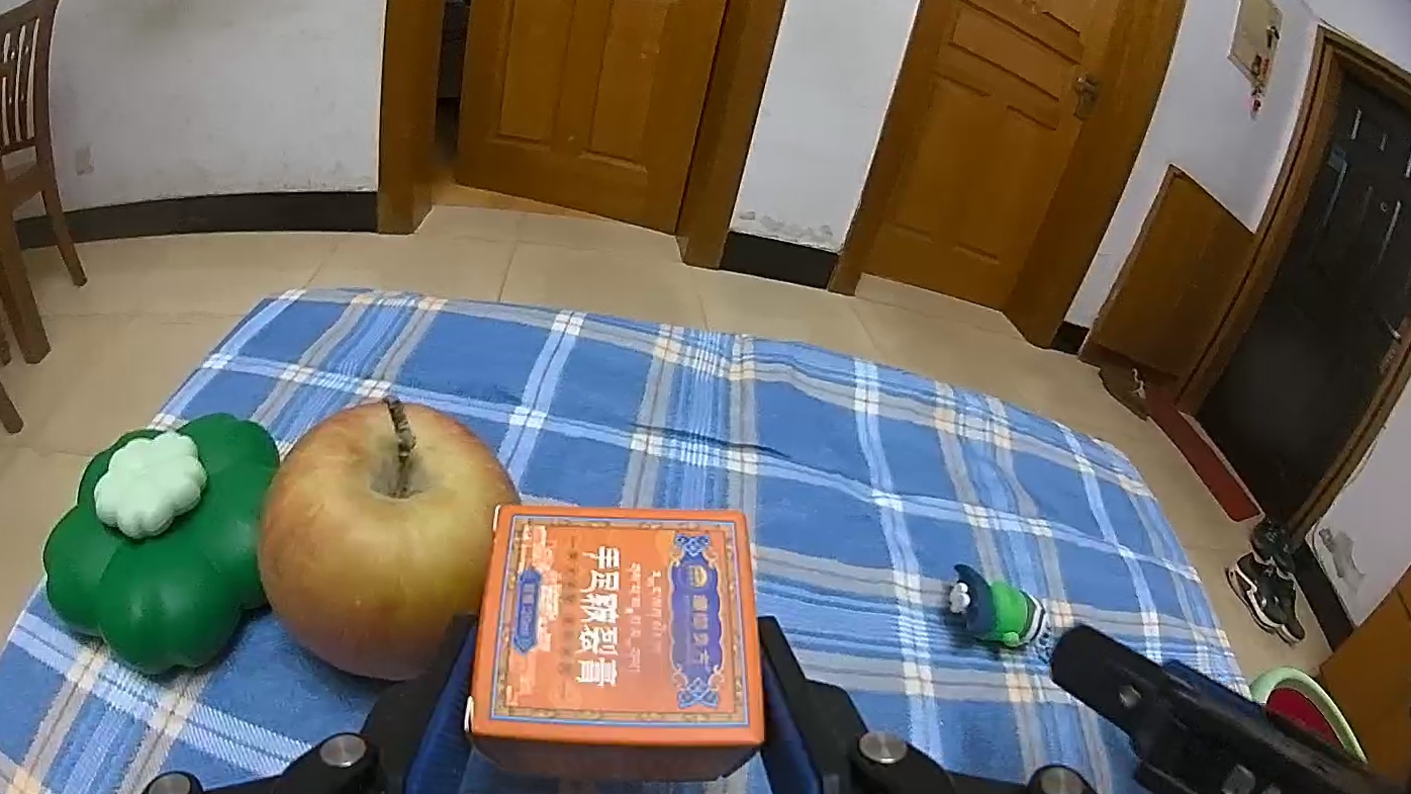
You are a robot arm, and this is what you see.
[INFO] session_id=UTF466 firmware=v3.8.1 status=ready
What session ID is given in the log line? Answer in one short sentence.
The session ID is UTF466.
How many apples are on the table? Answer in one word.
One
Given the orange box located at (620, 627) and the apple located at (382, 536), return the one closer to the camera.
the orange box
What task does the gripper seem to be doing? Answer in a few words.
Holding and moving a small box
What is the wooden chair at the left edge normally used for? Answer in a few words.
Sitting on
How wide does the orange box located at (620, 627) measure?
0.046 metres
